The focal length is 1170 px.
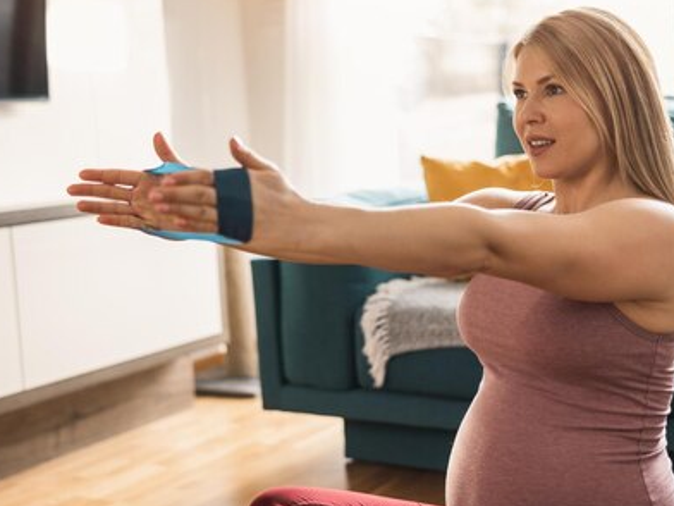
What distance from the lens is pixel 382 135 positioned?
4.18 metres

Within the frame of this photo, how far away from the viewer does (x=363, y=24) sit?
413cm

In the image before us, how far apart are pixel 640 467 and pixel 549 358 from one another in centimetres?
17

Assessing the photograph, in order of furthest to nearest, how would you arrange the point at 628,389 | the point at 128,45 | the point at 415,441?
1. the point at 128,45
2. the point at 415,441
3. the point at 628,389

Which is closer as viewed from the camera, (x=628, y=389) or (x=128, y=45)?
(x=628, y=389)

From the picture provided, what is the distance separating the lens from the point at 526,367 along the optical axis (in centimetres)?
138

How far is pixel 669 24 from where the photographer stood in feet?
12.6

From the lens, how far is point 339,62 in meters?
4.13

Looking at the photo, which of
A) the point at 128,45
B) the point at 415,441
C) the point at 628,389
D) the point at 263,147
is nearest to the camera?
the point at 628,389

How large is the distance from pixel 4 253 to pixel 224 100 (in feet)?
5.22

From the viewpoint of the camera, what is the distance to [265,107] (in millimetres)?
4554

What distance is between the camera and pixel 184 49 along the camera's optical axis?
168 inches

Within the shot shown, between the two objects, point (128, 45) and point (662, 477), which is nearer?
point (662, 477)

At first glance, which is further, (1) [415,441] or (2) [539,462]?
(1) [415,441]

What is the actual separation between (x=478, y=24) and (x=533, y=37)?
290cm

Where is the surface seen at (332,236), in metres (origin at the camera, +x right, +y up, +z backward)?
(0.00, 0.02, -1.09)

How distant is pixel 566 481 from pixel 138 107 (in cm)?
257

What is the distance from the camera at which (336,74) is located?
413 centimetres

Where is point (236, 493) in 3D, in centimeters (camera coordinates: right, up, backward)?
(-25, -59, -293)

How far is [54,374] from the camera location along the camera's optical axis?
10.5 ft

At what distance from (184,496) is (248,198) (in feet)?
6.61

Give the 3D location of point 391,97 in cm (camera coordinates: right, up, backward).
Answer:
(19, 56, -418)

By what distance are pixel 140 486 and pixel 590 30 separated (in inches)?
81.8
